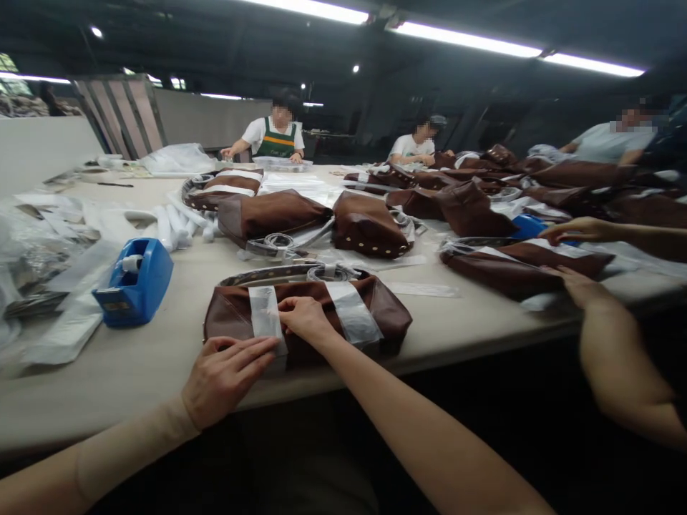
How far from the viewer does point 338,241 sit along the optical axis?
658 millimetres

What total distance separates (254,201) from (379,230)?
1.171 feet

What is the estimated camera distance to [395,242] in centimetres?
64.6

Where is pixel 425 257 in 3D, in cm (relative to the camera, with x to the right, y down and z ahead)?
(23.6, 0.0, 75.6)

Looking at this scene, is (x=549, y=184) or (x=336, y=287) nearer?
(x=336, y=287)

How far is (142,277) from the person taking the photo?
34.4 cm

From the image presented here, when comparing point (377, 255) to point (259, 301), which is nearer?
point (259, 301)

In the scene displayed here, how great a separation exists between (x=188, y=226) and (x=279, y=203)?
0.282 metres

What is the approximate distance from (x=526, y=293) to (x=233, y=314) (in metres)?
0.610

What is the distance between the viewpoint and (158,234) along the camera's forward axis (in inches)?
19.90

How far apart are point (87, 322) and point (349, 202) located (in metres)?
0.701

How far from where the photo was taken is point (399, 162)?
7.002 ft

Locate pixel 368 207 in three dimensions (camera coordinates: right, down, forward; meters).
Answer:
(0.070, -0.199, 0.716)

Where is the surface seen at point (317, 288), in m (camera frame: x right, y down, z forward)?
(-0.049, 0.076, 0.428)

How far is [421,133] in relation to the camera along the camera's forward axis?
2234 mm

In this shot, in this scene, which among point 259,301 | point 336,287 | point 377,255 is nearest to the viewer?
point 259,301

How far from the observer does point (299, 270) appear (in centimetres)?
52.0

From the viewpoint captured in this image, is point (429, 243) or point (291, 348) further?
point (429, 243)

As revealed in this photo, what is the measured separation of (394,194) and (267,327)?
92.5 cm

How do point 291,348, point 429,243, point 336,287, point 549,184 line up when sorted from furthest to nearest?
point 549,184 → point 429,243 → point 336,287 → point 291,348

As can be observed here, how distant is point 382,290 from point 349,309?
3.98 inches

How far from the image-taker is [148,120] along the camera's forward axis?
53.90 inches

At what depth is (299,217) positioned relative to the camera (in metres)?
0.640
